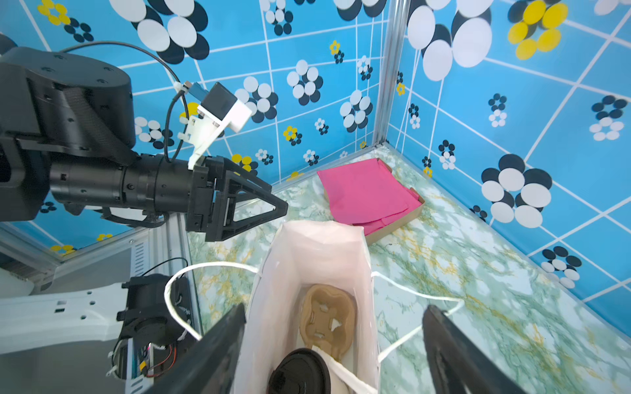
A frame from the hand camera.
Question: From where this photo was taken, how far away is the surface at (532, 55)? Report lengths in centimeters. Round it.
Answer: 43

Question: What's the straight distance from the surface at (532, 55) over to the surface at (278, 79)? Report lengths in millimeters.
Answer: 553

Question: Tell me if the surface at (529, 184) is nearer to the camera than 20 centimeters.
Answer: no

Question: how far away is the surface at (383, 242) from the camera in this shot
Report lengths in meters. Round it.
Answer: 0.58

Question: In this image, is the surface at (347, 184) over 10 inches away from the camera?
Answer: yes

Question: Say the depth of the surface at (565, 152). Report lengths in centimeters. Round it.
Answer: 44

